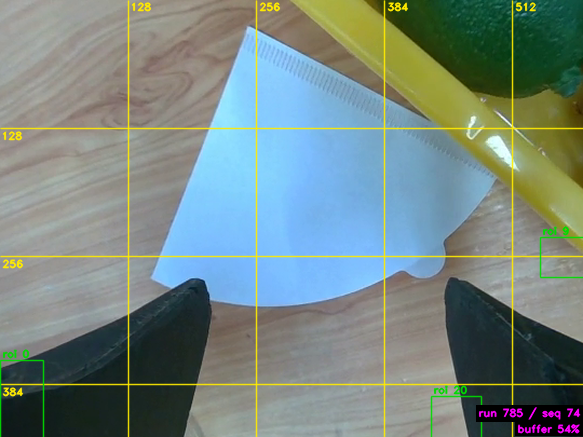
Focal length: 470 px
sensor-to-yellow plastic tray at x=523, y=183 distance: 12.1 centimetres
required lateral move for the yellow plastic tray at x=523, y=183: right
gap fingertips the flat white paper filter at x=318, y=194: 5.7 centimetres
